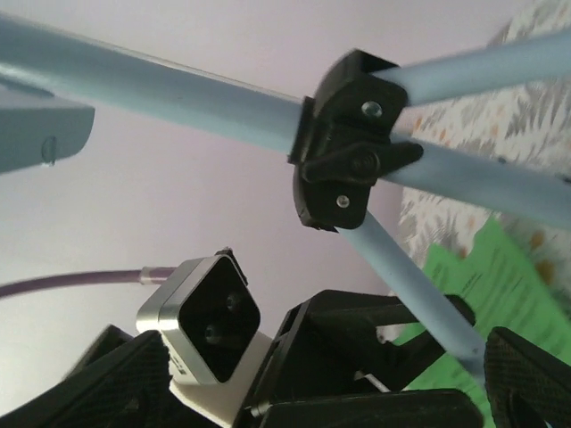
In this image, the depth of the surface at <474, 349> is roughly 0.14 m.
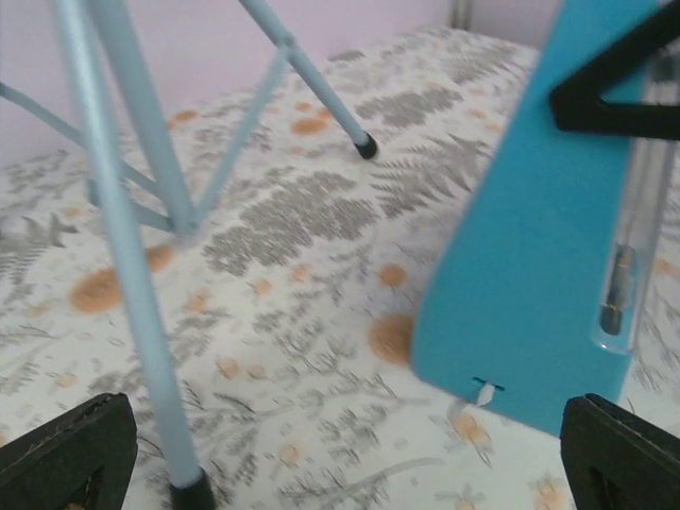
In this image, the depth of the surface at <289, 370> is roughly 0.27 m.
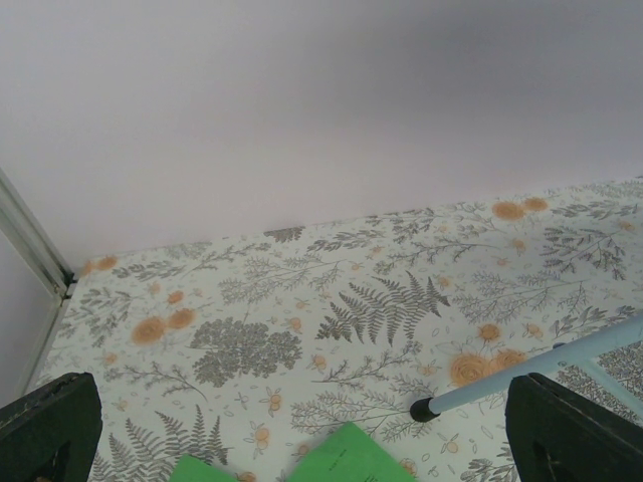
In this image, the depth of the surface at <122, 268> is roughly 0.60 m.
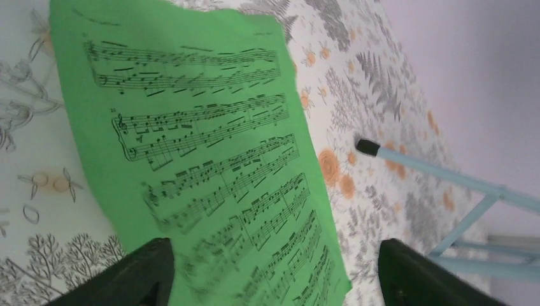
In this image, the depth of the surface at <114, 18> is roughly 0.17 m.
